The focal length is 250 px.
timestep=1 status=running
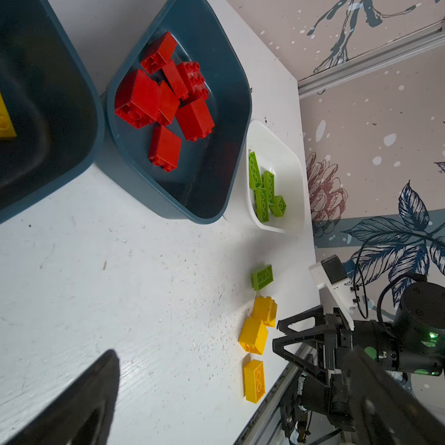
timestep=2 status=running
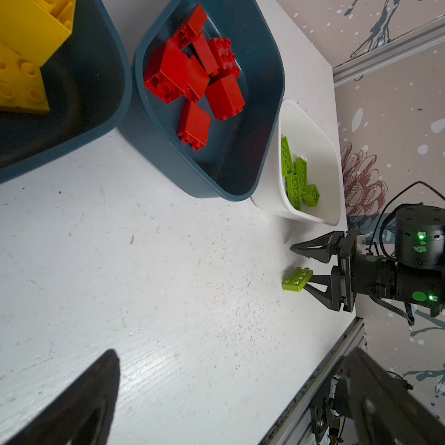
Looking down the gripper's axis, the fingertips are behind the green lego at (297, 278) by 28.7 centimeters.
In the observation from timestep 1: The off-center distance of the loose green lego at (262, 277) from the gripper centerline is 6.1 centimeters to the right.
